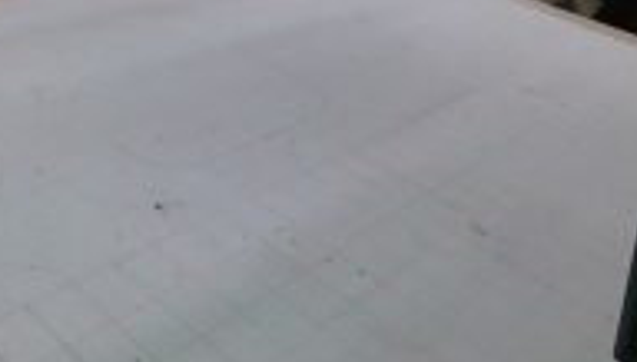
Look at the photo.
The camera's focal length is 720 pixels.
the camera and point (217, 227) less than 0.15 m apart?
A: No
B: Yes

A

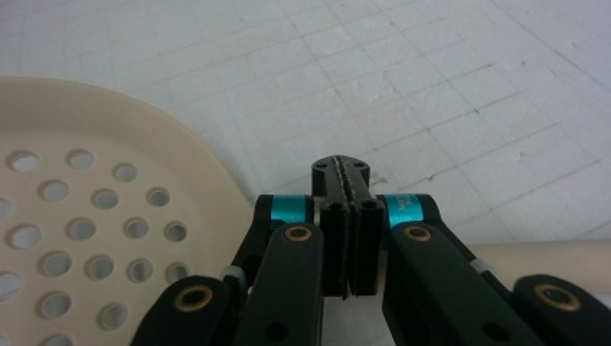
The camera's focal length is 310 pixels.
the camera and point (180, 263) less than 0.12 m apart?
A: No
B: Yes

B

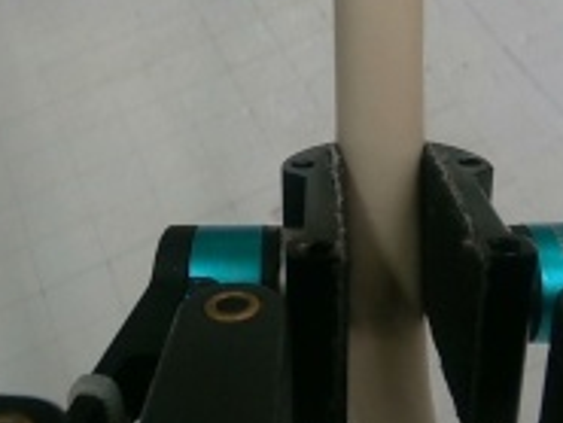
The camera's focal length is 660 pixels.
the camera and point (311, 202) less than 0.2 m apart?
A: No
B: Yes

B

